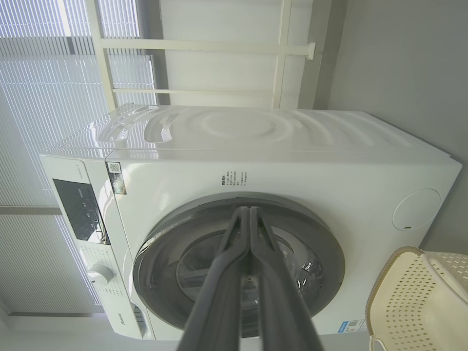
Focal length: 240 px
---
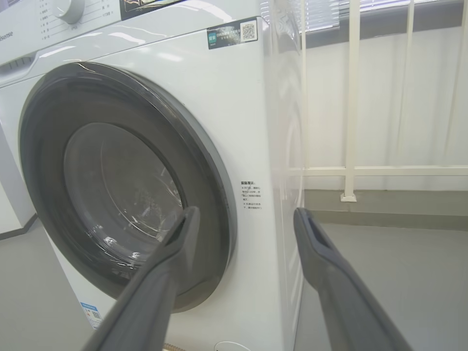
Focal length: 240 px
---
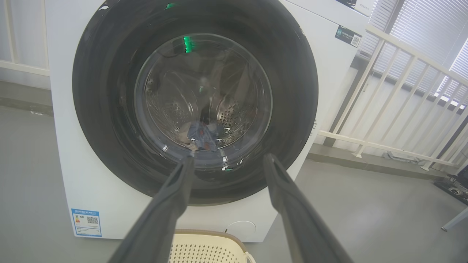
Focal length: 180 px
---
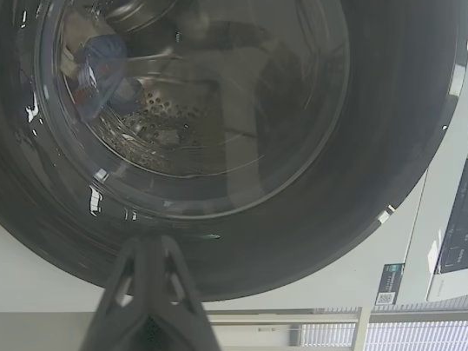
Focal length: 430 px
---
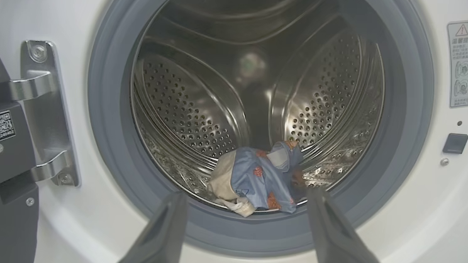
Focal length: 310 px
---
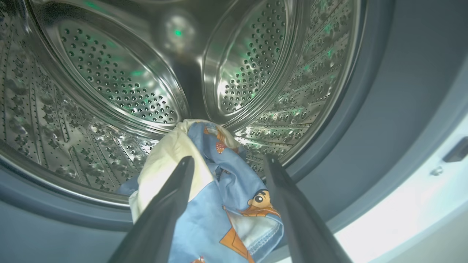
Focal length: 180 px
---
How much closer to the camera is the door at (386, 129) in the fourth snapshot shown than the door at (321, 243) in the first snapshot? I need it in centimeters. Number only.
6.2
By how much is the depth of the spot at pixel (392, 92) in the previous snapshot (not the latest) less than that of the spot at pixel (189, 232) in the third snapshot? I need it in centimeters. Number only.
15.4
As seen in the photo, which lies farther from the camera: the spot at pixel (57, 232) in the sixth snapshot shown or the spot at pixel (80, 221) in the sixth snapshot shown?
spot at pixel (80, 221) in the sixth snapshot shown
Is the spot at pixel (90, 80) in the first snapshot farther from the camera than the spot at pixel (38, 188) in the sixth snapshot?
yes
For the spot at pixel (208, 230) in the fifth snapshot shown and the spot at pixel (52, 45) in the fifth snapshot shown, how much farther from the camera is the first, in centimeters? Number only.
9.0
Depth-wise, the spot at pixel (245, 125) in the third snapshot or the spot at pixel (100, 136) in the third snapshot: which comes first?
spot at pixel (100, 136) in the third snapshot
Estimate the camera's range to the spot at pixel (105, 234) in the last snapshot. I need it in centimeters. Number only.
16.9
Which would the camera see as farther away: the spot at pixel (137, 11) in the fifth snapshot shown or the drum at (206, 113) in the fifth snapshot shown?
drum at (206, 113) in the fifth snapshot shown
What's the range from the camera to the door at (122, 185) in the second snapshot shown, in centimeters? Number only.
52.7
